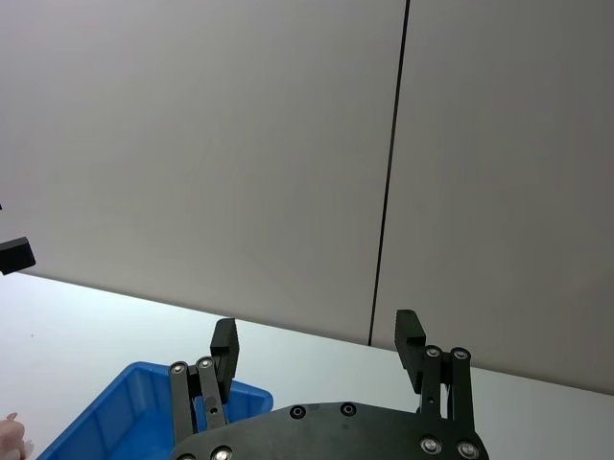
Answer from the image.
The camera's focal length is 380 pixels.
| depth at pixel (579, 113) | 0.399 m |
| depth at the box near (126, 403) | 0.419 m |
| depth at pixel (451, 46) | 0.413 m |
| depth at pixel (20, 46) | 0.556 m |
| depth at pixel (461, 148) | 0.448 m |
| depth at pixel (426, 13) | 0.409 m |
